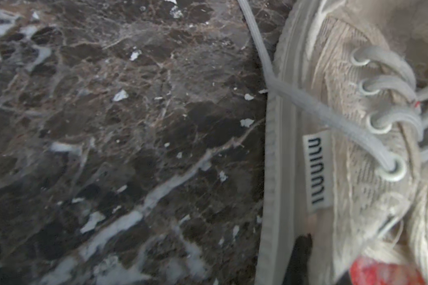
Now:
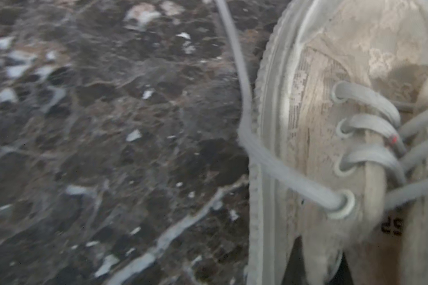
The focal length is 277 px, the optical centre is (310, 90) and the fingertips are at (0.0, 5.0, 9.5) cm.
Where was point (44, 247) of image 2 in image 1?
[29, 202]
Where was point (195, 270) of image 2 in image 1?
[183, 229]
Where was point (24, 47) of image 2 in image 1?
[8, 6]
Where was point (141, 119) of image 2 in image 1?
[127, 80]
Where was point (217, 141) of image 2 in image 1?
[205, 104]
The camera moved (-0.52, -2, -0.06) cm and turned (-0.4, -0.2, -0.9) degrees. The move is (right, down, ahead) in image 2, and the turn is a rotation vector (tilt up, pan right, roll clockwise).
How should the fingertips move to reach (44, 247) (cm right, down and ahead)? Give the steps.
Match in image 1: (29, 202)
Lens distortion: small
With the camera's turn undone = (29, 202) rotated by (0.4, 0.2, 0.9) degrees = (30, 195)
Shift in y = 195 − 247 = -52 px
Pixels from centre = 195 − 90 = 105 px
Depth = (focal length × move down − pixels from centre × move ahead) ÷ shift = (277 × (-2) − 105 × (-0.06)) ÷ (-52) = (-554 − (-6.3)) ÷ (-52) = -547.7 ÷ (-52) = 10.5 cm
Right of the camera ≈ -10.1 cm
Down from the camera ≈ 5.6 cm
From the fingertips = (right, down, depth) − fingertips = (-10.1, 5.6, 10.5) − (0.0, 5.0, 9.5) = (-10.1, 0.6, 1.0) cm
Is that point where the fingertips would close? no
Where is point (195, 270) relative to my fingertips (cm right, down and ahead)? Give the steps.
Match in image 1: (183, 229)
Lens distortion: small
With the camera's turn undone = (183, 229) rotated by (0.4, 0.2, 0.9) degrees = (182, 224)
Shift in y = 224 − 270 = -46 px
Pixels from centre = 224 − 90 = 134 px
Depth = (focal length × move down − pixels from centre × move ahead) ÷ shift = (277 × (-2) − 134 × (-0.06)) ÷ (-46) = (-554 − (-8.04)) ÷ (-46) = -545.96 ÷ (-46) = 11.9 cm
Right of the camera ≈ -4.9 cm
Down from the camera ≈ 7.3 cm
From the fingertips = (right, down, depth) − fingertips = (-4.9, 7.3, 11.9) − (0.0, 5.0, 9.5) = (-4.9, 2.3, 2.4) cm
Is that point where the fingertips would close? no
